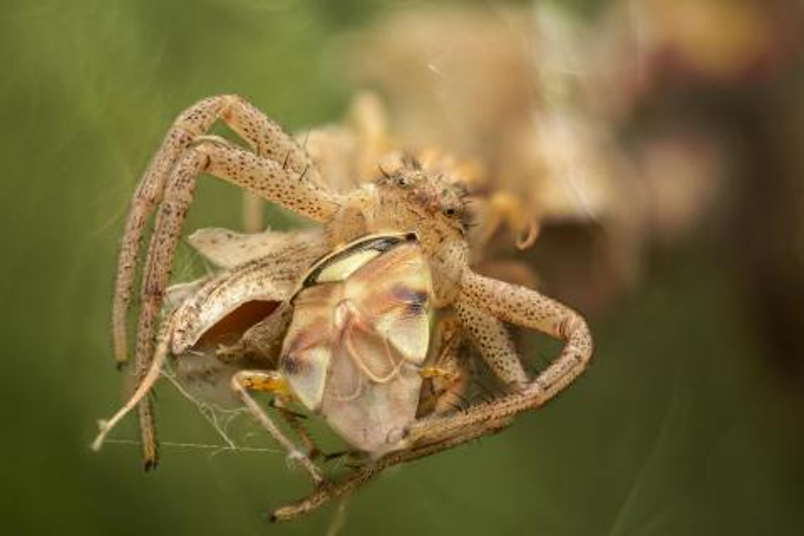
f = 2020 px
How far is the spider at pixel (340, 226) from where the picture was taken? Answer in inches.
2.8 in.
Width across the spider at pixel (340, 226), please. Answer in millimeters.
It's about 17 mm across.
